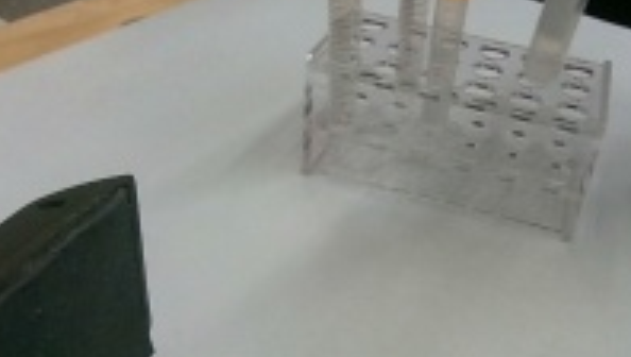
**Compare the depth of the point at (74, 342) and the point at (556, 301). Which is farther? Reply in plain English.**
Farther: the point at (556, 301)

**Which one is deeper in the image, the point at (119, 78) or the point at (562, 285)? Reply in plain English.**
The point at (119, 78) lies farther out.

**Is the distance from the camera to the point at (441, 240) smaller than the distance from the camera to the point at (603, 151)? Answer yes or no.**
yes

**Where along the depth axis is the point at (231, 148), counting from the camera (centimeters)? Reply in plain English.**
41.7 cm or so.

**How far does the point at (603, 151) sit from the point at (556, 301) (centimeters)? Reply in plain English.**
Best guess: 15.1 cm.

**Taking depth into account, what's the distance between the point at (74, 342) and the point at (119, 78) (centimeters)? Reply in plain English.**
The distance is about 42.3 cm.

